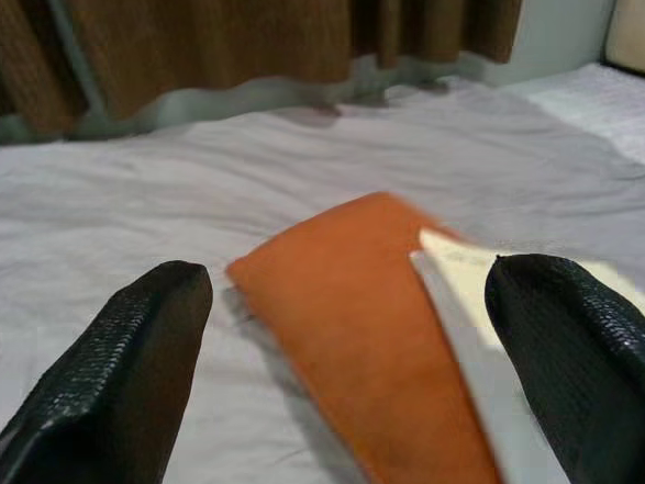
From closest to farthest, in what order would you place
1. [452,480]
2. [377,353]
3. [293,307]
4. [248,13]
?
[452,480]
[377,353]
[293,307]
[248,13]

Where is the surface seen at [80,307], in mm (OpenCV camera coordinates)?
(-270, 74, 494)

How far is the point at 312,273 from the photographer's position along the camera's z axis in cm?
40.5

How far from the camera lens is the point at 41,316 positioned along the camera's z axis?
48.3 cm

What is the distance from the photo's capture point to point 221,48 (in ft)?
2.706

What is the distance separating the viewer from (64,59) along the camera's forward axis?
75.7 centimetres

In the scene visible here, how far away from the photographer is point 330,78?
0.829 meters

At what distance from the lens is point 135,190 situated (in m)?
0.700

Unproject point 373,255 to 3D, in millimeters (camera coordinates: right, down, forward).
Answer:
(45, 12, 399)

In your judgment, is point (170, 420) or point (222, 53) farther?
point (222, 53)

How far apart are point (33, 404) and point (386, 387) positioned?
266 mm

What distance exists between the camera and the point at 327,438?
362 millimetres

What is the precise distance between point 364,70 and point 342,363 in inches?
31.10

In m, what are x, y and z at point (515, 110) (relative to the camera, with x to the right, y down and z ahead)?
(0.389, -0.265, 0.887)

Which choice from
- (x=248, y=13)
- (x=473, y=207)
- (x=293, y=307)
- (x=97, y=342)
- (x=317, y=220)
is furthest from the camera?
(x=248, y=13)

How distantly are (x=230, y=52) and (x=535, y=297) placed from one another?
869mm

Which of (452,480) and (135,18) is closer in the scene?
(452,480)

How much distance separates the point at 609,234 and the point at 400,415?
452 millimetres

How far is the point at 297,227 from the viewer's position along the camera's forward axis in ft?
1.550

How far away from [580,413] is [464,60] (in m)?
1.091

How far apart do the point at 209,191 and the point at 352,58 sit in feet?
1.288

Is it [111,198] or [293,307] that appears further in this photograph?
[111,198]

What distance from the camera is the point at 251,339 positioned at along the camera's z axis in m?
0.452
